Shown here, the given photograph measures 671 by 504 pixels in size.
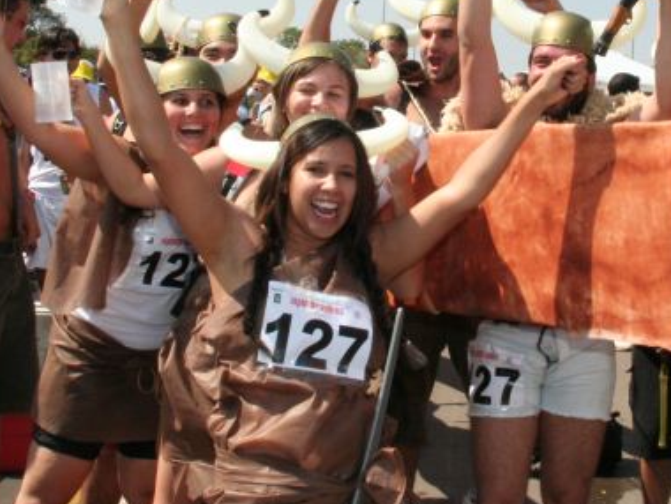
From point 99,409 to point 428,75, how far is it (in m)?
2.26

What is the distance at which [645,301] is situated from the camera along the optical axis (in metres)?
3.19

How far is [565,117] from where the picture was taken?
3.51m

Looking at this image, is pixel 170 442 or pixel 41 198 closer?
pixel 170 442

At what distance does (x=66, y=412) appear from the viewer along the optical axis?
358 centimetres

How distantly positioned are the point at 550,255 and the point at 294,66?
1.00m

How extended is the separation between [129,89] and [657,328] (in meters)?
1.64

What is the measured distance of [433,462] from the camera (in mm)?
5848

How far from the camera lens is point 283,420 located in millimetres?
2789

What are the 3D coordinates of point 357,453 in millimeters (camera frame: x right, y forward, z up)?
(61, 2874, -516)

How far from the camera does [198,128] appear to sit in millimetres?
3701

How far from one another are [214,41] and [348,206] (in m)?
3.68

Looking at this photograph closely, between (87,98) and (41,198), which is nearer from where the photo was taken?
(87,98)

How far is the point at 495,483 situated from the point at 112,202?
1.48 meters

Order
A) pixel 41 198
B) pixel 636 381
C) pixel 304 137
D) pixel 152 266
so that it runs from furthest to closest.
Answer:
pixel 41 198 → pixel 636 381 → pixel 152 266 → pixel 304 137

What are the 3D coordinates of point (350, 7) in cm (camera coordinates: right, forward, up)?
(8, 607, 136)

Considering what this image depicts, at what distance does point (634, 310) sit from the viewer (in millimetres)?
3218

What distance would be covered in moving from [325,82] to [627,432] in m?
3.89

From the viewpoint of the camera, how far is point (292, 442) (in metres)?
2.76

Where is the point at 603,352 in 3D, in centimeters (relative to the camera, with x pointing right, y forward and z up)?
(85, 344, -32)

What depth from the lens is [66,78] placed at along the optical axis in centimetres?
303

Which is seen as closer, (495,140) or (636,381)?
(495,140)

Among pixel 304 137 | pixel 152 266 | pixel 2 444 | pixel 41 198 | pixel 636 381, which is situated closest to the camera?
pixel 304 137
